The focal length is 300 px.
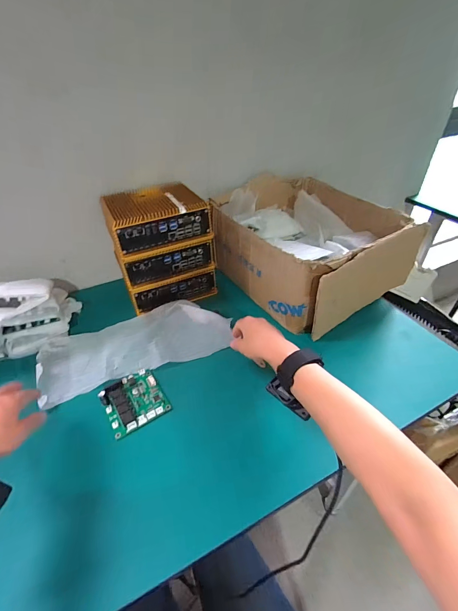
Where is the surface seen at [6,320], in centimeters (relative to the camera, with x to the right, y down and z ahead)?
(-38.2, 2.5, 51.4)

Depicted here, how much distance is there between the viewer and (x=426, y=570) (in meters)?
0.22

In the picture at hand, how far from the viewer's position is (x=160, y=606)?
47.9 centimetres

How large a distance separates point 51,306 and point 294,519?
91.6cm

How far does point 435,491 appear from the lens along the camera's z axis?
0.24 m

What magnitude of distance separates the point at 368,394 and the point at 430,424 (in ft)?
1.25

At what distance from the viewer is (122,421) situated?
1.455ft

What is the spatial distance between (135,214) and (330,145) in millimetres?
528

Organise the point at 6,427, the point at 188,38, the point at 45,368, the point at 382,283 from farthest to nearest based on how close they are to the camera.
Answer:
the point at 188,38, the point at 382,283, the point at 45,368, the point at 6,427

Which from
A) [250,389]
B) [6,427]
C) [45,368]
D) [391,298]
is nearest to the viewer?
[6,427]

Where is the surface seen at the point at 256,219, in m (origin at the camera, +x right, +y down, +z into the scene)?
(0.065, -0.204, 0.706)

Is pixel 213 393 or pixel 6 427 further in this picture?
pixel 213 393

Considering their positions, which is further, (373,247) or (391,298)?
(391,298)

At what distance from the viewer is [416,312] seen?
998 millimetres

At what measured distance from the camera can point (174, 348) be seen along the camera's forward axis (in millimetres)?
559

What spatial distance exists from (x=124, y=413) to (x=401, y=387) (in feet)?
1.55

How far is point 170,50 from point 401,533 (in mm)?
938

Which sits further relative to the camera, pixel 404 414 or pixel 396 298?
pixel 396 298

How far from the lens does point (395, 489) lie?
0.25m

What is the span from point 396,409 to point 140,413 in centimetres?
42.0

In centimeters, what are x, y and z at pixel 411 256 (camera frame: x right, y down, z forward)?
(36.3, -9.7, 59.5)

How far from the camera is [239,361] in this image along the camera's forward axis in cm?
50.5

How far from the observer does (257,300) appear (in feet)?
2.10
